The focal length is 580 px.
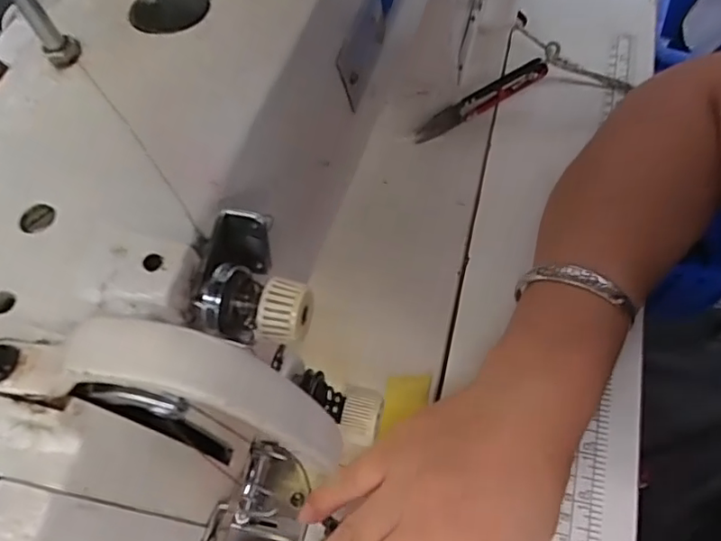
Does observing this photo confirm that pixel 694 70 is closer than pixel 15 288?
No

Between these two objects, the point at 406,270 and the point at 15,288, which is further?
the point at 406,270

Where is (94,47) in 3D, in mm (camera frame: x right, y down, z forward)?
(-72, -60, 162)

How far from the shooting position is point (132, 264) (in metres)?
0.13

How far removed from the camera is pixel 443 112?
15.94 inches

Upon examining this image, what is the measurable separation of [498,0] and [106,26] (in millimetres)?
434

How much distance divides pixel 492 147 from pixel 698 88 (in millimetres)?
136

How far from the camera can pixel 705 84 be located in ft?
1.04

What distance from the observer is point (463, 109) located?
41.0cm

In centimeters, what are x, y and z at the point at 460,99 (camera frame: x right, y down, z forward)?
(7.4, -12.5, 41.8)

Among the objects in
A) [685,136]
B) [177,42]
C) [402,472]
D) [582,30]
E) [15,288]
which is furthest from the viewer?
[582,30]

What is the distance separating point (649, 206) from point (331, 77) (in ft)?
0.70

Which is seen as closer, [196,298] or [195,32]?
[196,298]

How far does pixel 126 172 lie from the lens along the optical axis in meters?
0.14

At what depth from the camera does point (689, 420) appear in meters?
0.45

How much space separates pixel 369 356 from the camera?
353 millimetres

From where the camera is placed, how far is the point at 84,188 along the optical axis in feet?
0.45

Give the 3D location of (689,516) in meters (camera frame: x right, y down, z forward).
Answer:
(0.247, 0.185, 0.418)

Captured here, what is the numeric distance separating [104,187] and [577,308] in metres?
0.23

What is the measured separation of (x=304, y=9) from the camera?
168 mm

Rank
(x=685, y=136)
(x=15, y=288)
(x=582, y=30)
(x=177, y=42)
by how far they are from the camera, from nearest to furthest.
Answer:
(x=15, y=288)
(x=177, y=42)
(x=685, y=136)
(x=582, y=30)

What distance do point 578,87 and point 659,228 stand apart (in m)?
0.17

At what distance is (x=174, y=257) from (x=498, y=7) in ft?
1.60
